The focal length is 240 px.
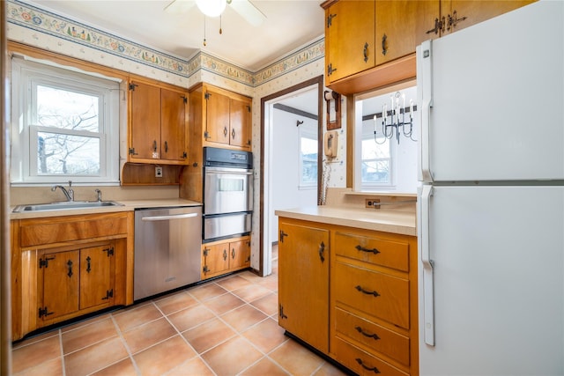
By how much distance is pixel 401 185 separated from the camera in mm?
4789

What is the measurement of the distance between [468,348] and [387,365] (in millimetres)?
443

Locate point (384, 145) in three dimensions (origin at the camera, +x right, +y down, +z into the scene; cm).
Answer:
(209, -86, 495)

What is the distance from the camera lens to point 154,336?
1.87 m

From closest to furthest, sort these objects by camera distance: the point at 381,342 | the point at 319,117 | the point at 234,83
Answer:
the point at 381,342 → the point at 319,117 → the point at 234,83

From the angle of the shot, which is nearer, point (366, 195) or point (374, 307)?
point (374, 307)

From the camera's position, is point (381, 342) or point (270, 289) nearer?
point (381, 342)

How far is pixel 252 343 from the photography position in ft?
5.88

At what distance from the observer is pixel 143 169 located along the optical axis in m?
2.93

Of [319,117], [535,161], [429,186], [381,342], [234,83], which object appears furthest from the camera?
[234,83]

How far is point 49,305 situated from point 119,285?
1.54 feet

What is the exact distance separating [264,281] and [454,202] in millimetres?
2380

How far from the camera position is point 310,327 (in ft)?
5.49

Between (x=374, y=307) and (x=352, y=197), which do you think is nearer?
(x=374, y=307)

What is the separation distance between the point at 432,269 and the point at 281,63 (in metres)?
2.65

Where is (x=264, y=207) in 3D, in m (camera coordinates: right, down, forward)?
(-0.22, 0.25, 3.09)

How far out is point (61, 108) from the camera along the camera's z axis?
244cm

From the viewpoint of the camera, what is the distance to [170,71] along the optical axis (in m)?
2.90

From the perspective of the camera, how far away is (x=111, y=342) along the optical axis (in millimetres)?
1789

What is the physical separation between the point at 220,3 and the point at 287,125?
121 inches

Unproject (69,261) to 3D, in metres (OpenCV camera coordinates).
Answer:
(-1.76, 0.61, 2.02)

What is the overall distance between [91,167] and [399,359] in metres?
3.19

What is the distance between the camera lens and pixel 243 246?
3.20 m
